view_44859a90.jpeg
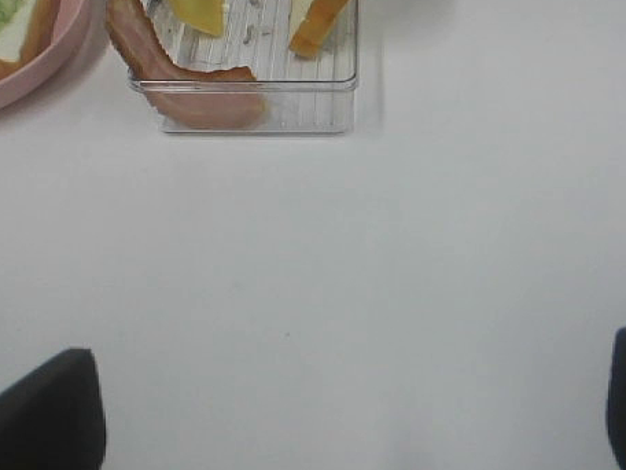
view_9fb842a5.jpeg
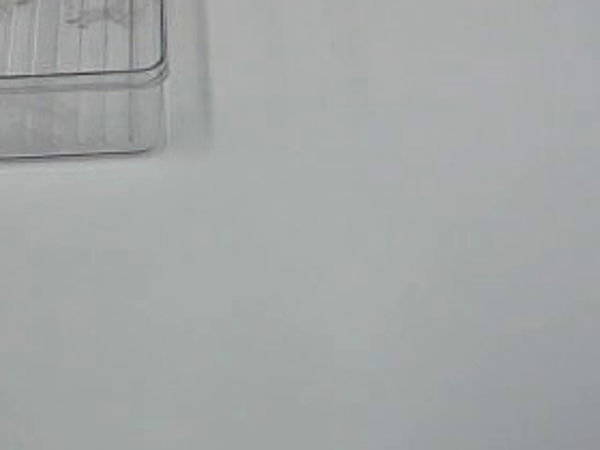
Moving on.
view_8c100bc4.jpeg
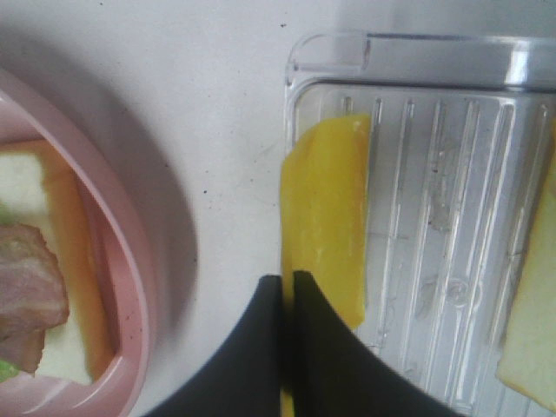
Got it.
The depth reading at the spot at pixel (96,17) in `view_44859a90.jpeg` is 492mm.
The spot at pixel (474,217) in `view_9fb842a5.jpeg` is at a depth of 417mm.
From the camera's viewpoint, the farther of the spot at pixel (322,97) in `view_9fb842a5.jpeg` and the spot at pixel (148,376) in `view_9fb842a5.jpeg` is the spot at pixel (322,97) in `view_9fb842a5.jpeg`.
